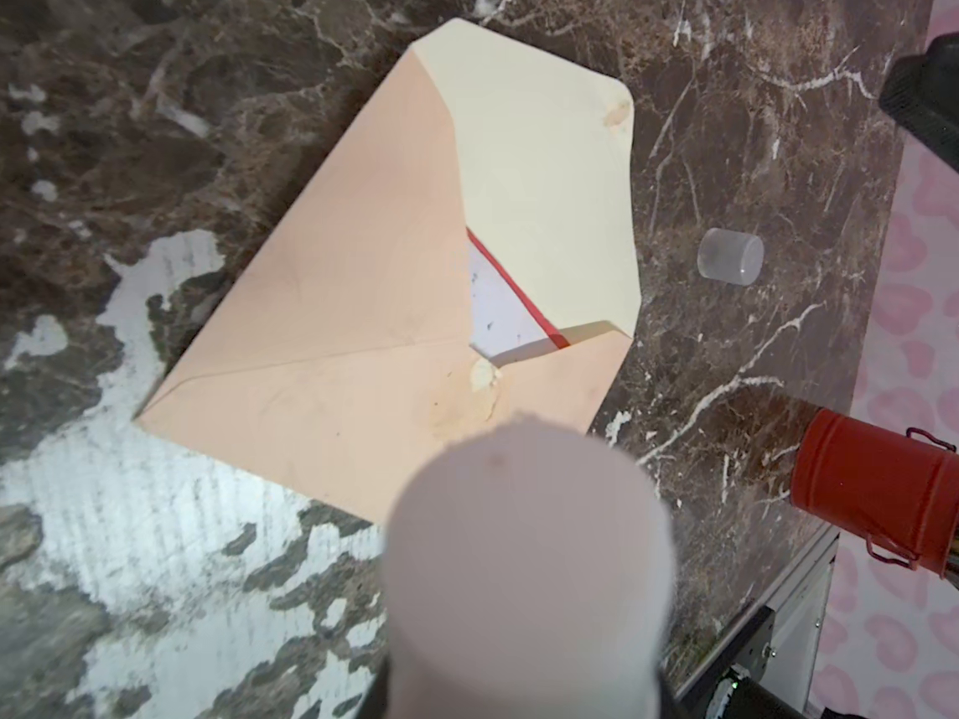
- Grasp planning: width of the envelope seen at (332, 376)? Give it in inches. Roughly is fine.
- 7 in
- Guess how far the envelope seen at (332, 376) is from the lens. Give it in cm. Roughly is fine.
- 16 cm
